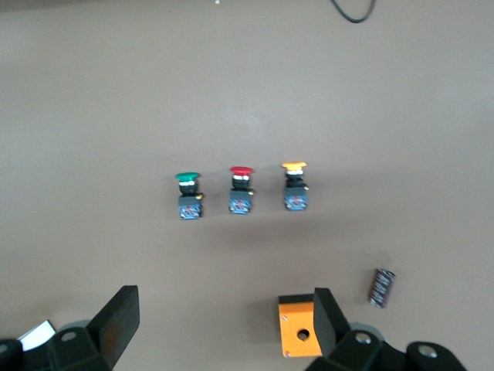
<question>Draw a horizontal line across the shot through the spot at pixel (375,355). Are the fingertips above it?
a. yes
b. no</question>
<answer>a</answer>
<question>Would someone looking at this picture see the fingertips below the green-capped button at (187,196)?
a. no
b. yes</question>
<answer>b</answer>
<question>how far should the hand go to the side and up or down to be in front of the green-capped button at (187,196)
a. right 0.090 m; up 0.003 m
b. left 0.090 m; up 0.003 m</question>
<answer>b</answer>
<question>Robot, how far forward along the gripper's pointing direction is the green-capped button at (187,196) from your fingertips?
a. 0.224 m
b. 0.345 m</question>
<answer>b</answer>
